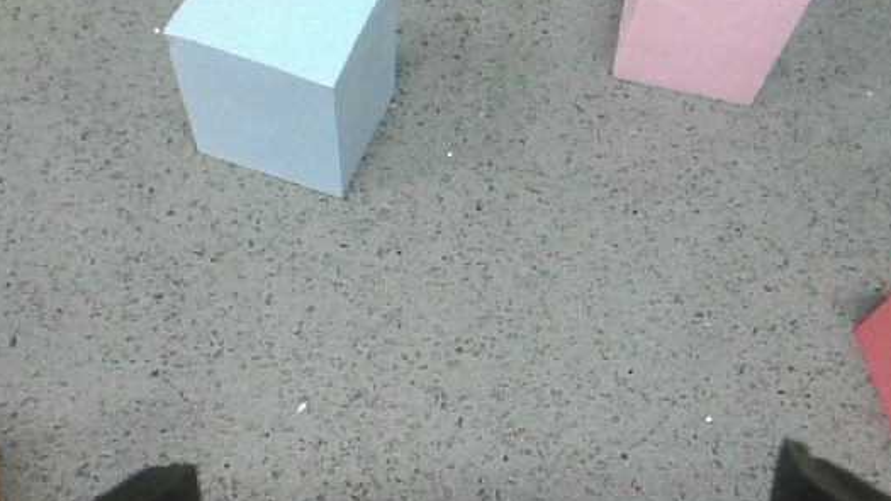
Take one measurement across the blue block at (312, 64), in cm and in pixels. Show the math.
Actual span ≈ 8.9 cm
Endpoints: (172, 19), (393, 91)
Span in pixels = √((393 − 172)² + (91 − 19)²) = 232 px
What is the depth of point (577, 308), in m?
0.311
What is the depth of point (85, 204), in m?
0.310
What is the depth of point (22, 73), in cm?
33.5
